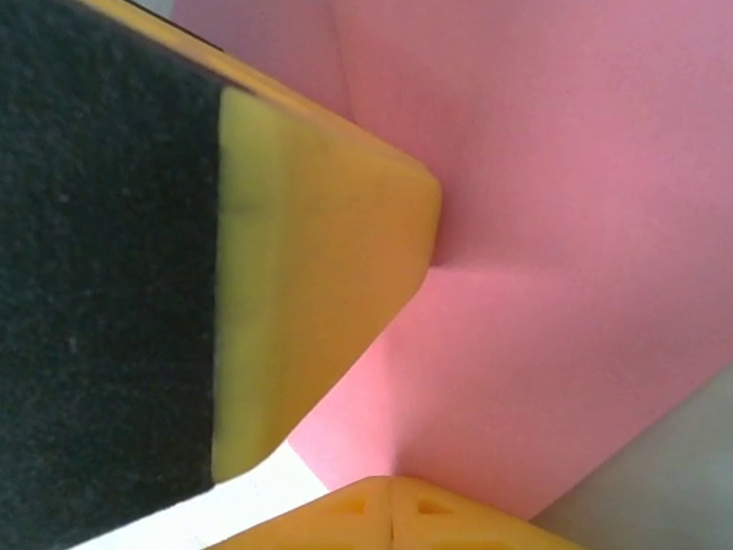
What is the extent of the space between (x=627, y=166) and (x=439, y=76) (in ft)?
0.084

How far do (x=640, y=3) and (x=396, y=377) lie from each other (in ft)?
0.187

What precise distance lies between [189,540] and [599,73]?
4.93 inches

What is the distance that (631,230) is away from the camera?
6.3 cm

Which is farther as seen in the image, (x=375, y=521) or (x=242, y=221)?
(x=375, y=521)

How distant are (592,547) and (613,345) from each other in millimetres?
28

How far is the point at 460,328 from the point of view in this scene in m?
0.078

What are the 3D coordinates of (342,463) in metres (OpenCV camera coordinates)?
(-0.004, 0.032, 0.096)

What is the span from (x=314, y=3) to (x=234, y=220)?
53 millimetres

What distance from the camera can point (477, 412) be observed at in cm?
7.9

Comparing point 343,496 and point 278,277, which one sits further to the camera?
point 343,496

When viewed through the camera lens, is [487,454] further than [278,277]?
Yes

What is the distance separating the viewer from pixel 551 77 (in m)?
0.065

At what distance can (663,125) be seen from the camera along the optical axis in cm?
5.9

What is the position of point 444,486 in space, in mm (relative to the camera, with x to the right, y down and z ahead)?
(12, 32, 85)

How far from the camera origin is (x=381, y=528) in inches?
2.82

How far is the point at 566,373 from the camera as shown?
0.230ft

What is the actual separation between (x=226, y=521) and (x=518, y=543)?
73 millimetres

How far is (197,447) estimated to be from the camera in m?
0.045

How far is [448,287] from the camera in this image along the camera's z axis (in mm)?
78

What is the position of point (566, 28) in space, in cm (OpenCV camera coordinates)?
(2.2, -2.7, 6.3)
